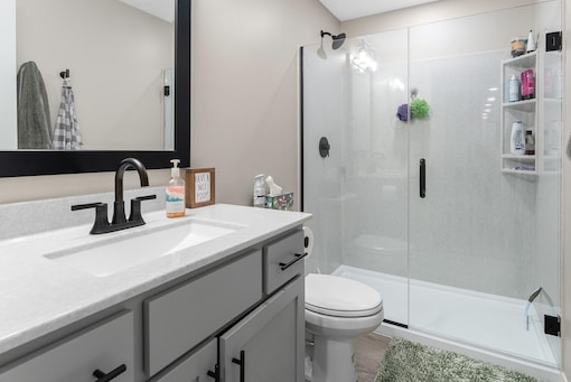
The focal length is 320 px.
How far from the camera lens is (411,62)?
8.27ft

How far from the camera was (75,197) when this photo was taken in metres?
1.15

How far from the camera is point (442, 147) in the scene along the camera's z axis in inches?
96.8

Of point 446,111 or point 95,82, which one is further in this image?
point 446,111

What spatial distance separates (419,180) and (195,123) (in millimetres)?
1829

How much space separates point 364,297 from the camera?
66.1 inches

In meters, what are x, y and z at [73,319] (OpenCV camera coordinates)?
(-0.33, 0.20, 0.56)

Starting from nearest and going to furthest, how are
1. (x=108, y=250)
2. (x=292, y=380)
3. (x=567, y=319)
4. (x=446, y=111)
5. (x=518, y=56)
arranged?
(x=108, y=250)
(x=292, y=380)
(x=567, y=319)
(x=518, y=56)
(x=446, y=111)

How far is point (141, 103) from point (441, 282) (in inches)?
98.0

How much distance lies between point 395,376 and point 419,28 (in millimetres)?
2456

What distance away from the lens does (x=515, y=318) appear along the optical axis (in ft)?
7.05

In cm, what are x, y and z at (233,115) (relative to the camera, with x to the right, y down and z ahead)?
(-28, -41, 178)

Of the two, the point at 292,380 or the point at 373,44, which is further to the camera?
the point at 373,44

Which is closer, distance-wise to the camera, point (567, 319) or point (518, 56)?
point (567, 319)

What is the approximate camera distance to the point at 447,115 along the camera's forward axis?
2.43m

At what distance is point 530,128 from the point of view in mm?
2076

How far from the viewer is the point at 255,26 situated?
75.4 inches

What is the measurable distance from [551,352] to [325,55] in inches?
96.4

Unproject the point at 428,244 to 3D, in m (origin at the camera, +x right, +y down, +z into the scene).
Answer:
(1.19, 0.44, 2.62)

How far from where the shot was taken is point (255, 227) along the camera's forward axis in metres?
1.10

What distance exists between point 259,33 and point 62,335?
1.83 m

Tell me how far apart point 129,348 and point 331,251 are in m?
2.31

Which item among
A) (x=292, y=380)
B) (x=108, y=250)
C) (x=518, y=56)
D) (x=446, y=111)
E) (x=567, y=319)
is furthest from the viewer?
(x=446, y=111)
